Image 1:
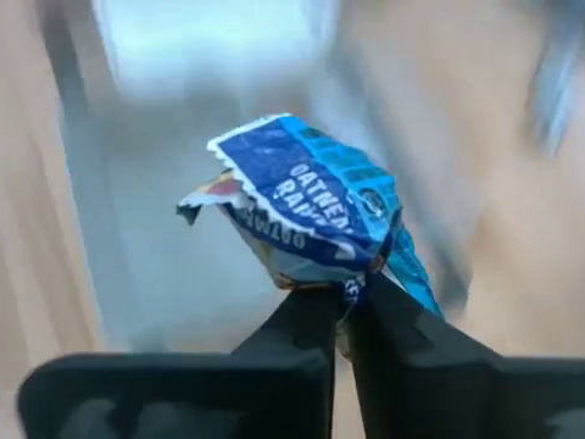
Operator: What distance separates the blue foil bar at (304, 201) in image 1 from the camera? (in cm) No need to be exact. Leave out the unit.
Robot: 8
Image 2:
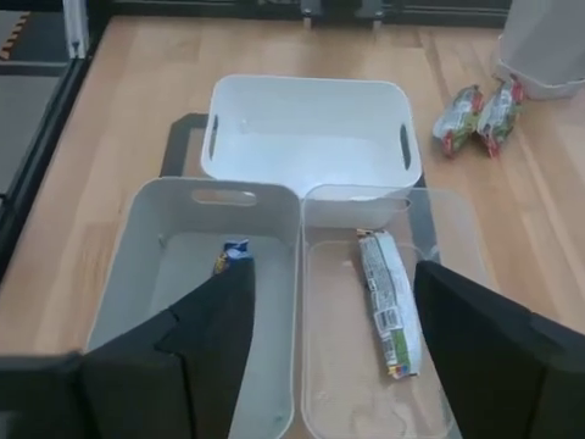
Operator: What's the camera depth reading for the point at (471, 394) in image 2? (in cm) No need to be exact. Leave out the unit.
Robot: 8
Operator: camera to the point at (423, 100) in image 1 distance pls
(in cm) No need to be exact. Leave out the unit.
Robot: 45
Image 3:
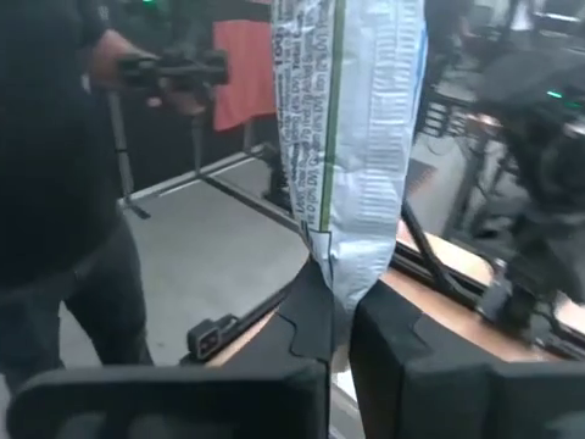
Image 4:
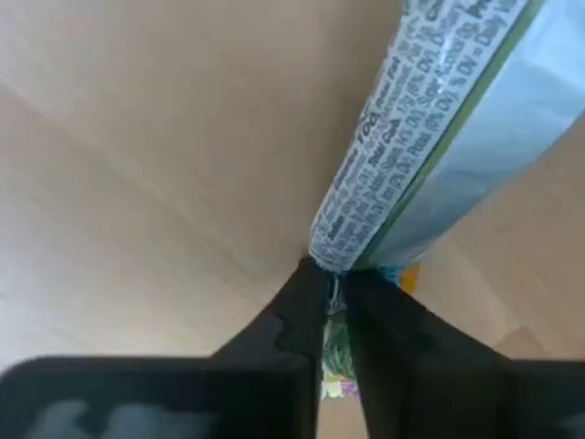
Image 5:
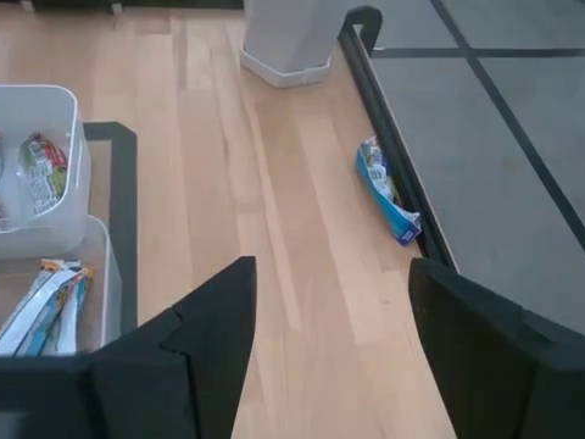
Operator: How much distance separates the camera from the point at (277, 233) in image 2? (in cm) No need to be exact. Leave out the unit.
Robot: 39
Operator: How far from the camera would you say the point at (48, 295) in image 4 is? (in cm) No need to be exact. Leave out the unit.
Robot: 9
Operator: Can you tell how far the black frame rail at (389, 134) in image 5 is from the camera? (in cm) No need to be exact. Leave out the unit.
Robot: 50
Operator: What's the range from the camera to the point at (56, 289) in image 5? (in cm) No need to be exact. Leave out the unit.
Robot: 32
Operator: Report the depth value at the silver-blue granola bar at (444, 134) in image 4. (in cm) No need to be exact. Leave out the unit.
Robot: 7
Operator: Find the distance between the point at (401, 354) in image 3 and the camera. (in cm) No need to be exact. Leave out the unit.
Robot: 6
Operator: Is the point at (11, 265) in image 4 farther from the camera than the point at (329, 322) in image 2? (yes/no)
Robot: no
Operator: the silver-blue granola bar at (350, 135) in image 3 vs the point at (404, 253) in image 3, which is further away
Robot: point at (404, 253) in image 3
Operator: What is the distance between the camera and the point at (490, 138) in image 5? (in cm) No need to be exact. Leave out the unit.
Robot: 172
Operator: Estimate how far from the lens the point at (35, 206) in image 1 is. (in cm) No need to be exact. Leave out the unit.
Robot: 37
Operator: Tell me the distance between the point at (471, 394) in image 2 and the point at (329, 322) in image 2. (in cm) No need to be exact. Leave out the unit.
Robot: 28
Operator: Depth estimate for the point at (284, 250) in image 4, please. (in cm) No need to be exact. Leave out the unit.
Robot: 10
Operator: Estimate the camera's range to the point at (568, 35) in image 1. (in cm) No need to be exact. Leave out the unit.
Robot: 51
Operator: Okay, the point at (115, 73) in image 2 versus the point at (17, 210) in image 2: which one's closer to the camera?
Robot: point at (17, 210) in image 2
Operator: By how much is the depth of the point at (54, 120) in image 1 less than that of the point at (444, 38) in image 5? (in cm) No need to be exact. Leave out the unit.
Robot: 164
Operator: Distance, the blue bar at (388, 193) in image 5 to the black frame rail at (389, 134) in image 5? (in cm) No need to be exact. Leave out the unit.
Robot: 10
